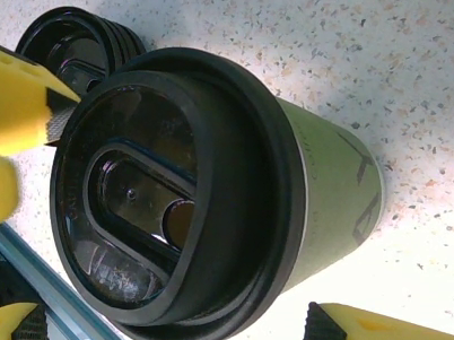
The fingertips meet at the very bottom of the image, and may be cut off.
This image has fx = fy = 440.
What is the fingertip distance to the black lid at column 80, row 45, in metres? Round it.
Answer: 0.24
